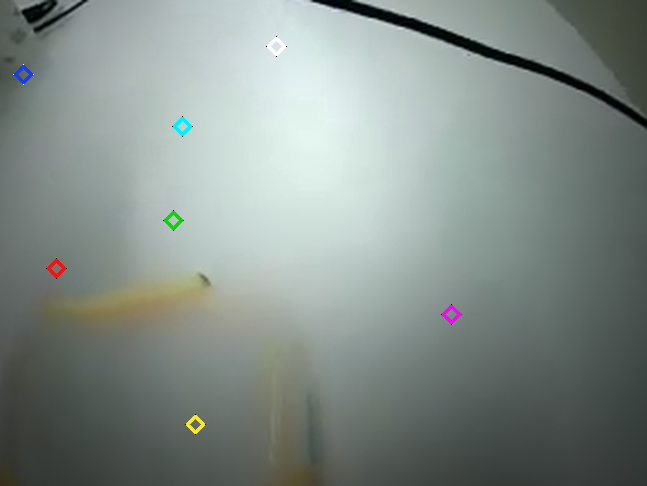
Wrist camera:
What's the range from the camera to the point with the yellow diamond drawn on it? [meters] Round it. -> The depth is 0.19 meters.
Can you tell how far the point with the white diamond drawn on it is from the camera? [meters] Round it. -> About 0.32 meters.
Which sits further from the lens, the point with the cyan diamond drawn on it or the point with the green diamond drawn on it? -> The point with the cyan diamond drawn on it is more distant.
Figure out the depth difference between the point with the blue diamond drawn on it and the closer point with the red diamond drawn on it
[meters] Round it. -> 0.15 meters.
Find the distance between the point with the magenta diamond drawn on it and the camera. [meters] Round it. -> The depth is 0.20 meters.
